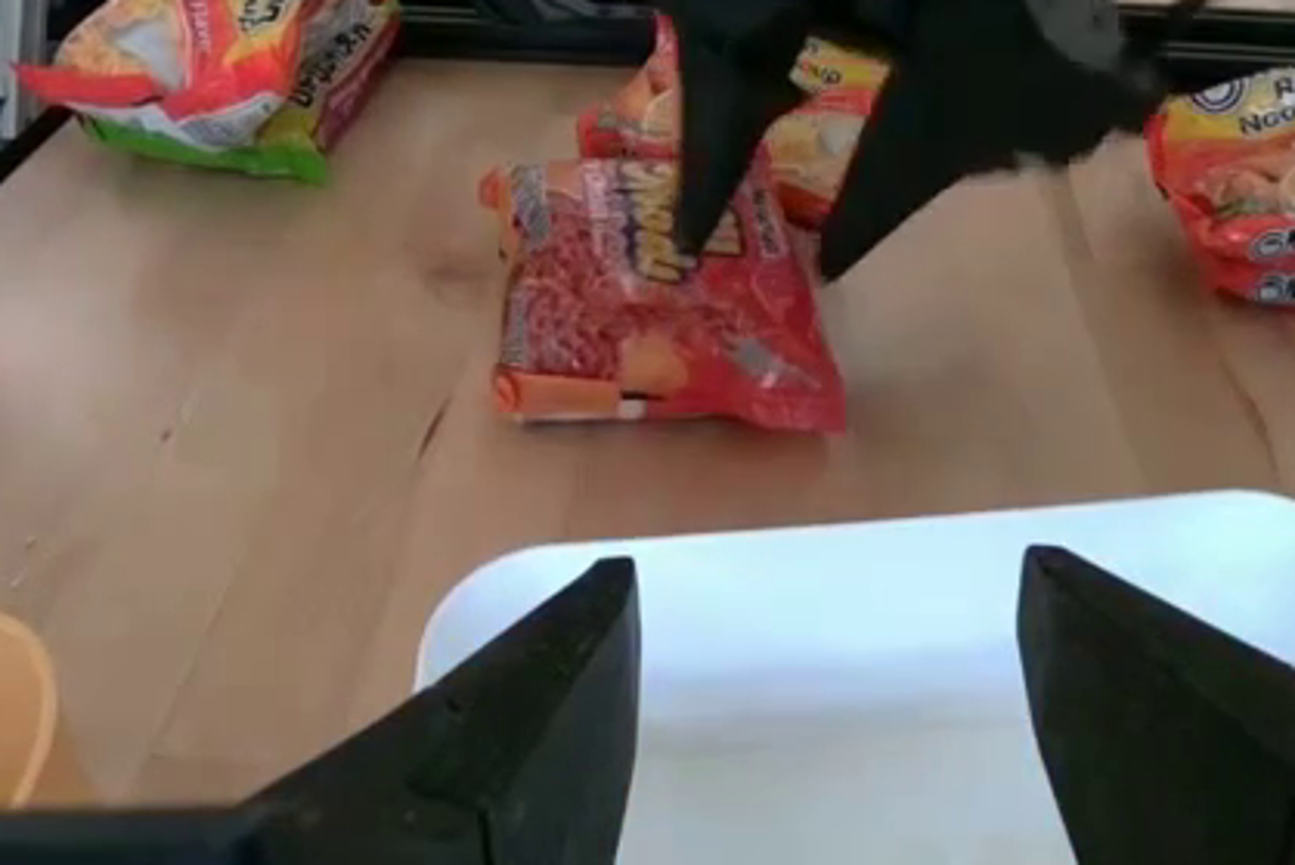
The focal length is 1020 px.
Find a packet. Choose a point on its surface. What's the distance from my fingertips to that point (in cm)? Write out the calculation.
Where the fingertips would meet: at (821, 621), depth ≈ 10.9 cm
Packet: at (649, 330), depth ≈ 33.8 cm
Ahead = object depth - fingertip depth = 33.8 - 10.9 = 22.9 cm
Right of the fingertips ≈ -3.5 cm
Down from the fingertips ≈ -5.7 cm
Total distance = sqrt(ahead^2 + right^2 + down^2) = sqrt(22.9^2 + (-3.5)^2 + (-5.7)^2) = 23.9 cm
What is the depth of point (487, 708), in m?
0.073
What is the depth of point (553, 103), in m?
0.517
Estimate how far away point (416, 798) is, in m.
0.061
